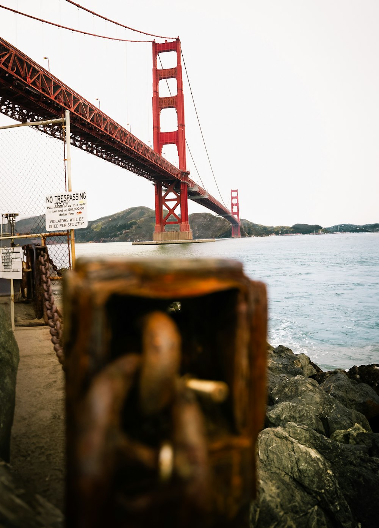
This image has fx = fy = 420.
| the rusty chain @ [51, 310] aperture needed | 10 cm |
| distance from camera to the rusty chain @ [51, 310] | 400 cm |
